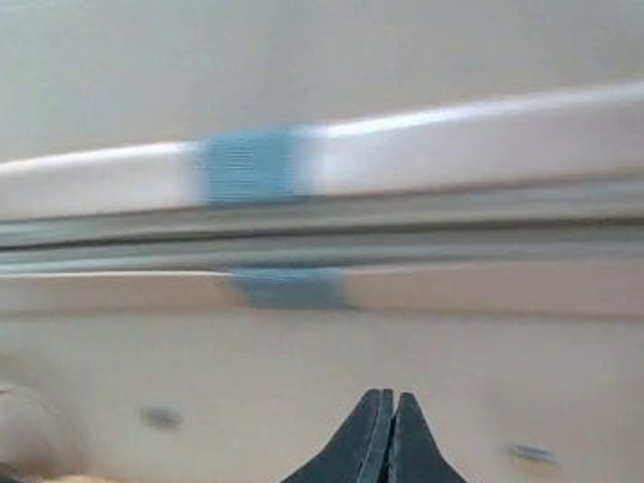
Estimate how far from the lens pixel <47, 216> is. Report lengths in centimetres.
22.1
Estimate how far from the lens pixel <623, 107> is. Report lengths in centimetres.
14.2
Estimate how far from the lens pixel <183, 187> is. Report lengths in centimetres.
19.6
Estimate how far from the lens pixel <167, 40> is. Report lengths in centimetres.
18.9
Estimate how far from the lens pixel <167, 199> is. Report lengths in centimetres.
20.0
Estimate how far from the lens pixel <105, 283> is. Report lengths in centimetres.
22.5
